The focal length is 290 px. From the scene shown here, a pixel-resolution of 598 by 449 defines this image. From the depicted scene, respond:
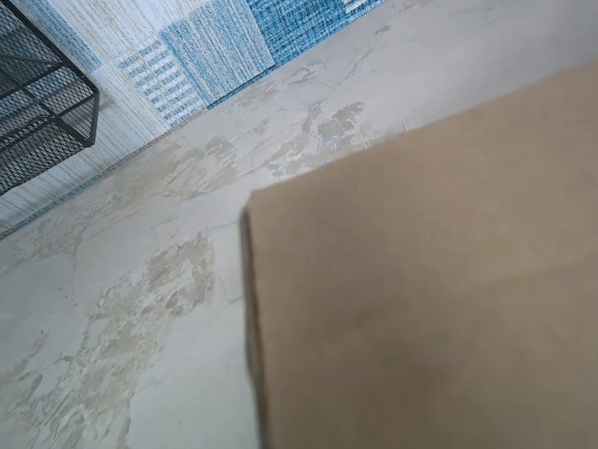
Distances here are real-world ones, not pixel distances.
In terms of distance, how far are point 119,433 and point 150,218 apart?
0.204 meters

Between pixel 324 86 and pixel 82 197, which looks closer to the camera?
pixel 324 86

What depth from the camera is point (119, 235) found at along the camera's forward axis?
0.367m

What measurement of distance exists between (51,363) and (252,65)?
0.428 meters

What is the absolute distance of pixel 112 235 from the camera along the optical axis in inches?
14.65

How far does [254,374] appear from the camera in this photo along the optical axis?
208mm

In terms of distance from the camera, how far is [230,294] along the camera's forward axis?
0.832ft

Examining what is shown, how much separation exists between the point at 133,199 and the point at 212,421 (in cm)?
29.2

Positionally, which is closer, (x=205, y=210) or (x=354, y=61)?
(x=205, y=210)

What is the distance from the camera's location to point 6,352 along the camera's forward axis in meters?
0.331

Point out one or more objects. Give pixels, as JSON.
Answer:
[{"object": "cardboard", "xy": [512, 276]}]

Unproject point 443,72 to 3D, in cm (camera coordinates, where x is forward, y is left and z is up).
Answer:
(29.4, -15.7, 15.5)

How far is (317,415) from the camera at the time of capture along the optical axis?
7.1cm

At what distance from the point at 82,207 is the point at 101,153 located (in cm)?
9.3

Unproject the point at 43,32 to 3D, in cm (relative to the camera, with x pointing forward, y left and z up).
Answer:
(38.0, 31.2, 22.2)

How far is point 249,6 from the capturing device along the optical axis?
421 mm

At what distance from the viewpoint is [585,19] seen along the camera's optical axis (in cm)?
25.3
